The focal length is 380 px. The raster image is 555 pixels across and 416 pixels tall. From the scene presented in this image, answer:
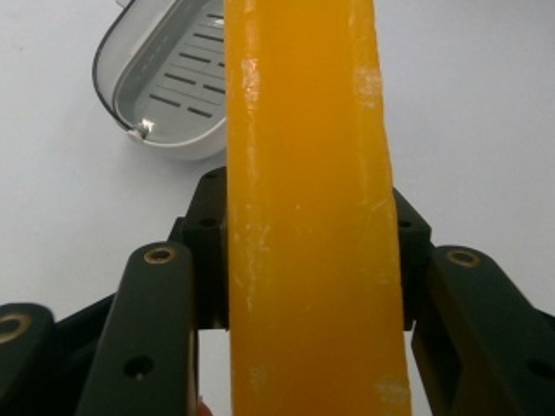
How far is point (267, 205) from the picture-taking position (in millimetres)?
75

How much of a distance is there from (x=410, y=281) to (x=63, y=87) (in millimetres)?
272

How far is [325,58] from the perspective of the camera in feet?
0.264

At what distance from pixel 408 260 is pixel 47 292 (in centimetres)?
22.0

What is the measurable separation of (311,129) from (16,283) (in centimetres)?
22.9

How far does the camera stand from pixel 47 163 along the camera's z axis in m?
0.244

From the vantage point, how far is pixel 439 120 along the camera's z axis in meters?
0.244

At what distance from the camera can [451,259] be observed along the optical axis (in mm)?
78

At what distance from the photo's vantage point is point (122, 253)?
227 millimetres

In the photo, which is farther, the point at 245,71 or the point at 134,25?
the point at 134,25

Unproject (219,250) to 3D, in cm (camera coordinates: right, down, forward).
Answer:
(-1.3, 0.9, 8.3)

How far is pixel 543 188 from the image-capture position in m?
0.232

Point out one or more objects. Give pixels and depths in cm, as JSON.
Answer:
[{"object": "bar", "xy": [311, 215], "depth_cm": 7.5}]

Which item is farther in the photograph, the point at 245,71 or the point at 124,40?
the point at 124,40

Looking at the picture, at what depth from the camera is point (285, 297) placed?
7.2 cm

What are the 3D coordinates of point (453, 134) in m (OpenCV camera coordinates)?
(0.111, -0.047, 0.241)

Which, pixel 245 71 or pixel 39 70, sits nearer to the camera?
pixel 245 71

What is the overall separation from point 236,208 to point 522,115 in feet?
0.799
